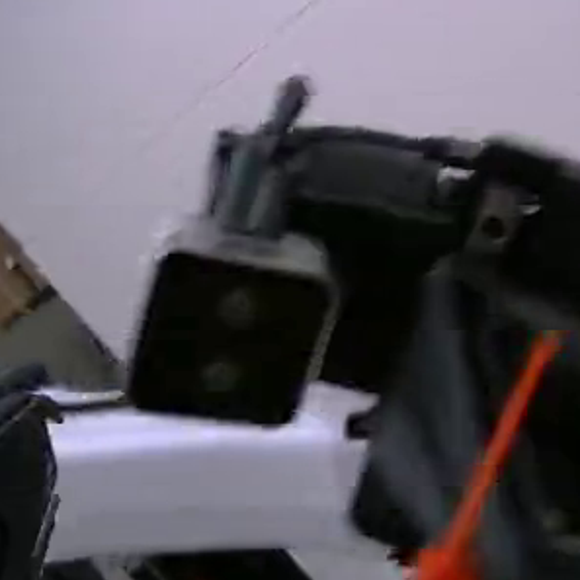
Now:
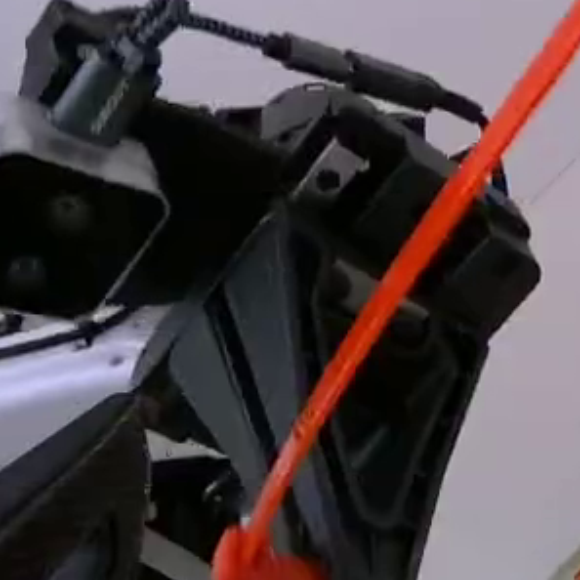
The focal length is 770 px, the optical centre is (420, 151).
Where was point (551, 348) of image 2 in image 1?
out of view
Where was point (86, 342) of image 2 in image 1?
hidden
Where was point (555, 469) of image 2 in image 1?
out of view
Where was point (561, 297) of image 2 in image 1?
out of view
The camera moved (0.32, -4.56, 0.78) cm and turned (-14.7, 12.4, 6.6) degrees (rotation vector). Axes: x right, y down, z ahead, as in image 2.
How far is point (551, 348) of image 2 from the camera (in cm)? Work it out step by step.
In image 1: out of view, so can't triangulate
Depth ~ 73.3 cm
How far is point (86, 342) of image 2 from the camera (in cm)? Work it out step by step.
In image 1: hidden, so can't triangulate
Depth ~ 30.1 cm
